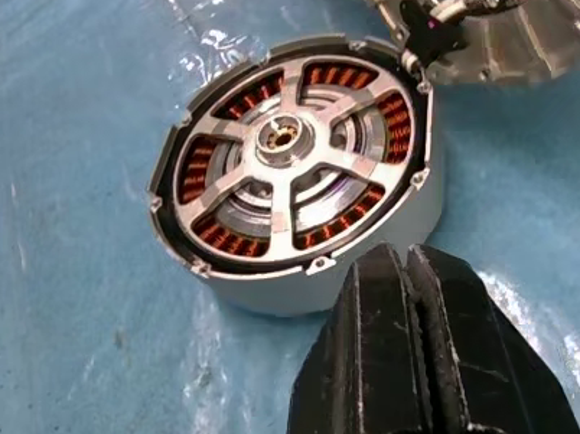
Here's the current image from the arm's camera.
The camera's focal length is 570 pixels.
[request] Between the spot at pixel (170, 332) and the spot at pixel (433, 312), which is at greater depth?
[reply] spot at pixel (170, 332)
[request] The dark spoked rotor @ (289, 156) or the spot at pixel (7, 209), farther from camera?
[reply] spot at pixel (7, 209)
[request] How far is the spot at pixel (5, 257) away from the dark spoked rotor @ (289, 156)? (Unit: inches) Digits only.
[reply] 5.9
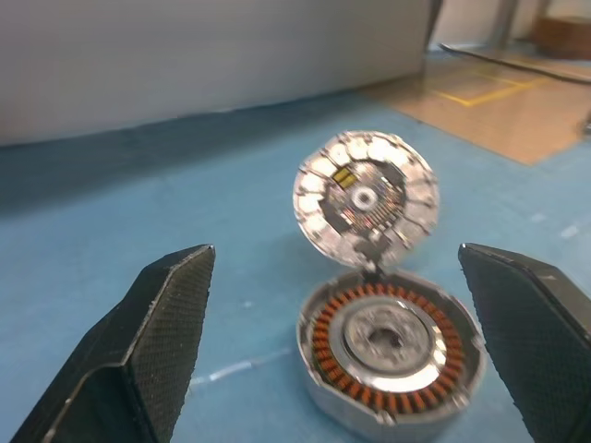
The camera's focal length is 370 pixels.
[request] Between the spot at pixel (503, 310) and the housing @ (393, 345), which is at greater depth?
[reply] housing @ (393, 345)
[request] The spot at pixel (535, 358) or the spot at pixel (396, 185), farther from camera?
[reply] spot at pixel (396, 185)
[request] How far is the spot at pixel (380, 137) away from the housing @ (393, 345)? (Unit: inches) Digits only.
[reply] 4.9
